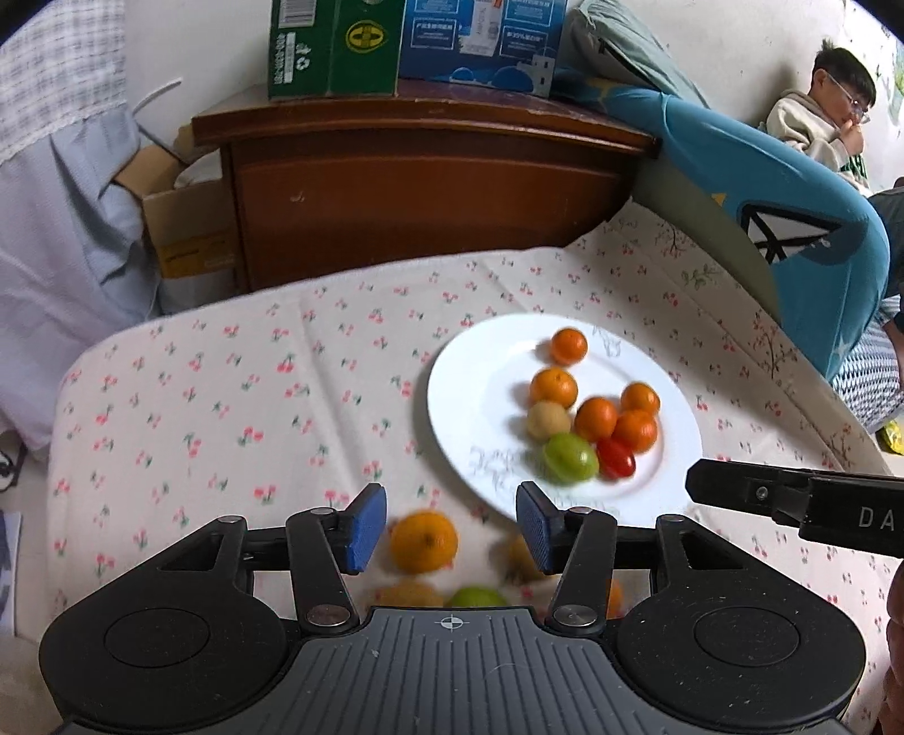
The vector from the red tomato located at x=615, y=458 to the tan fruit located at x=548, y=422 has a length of 2.0 inches.
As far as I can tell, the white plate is 11.7 inches from the camera.
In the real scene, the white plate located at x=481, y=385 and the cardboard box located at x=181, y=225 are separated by 17.5 inches, point to point.
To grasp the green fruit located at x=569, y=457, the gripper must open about 1.2 inches.
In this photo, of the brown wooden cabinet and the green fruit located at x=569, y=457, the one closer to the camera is the green fruit.
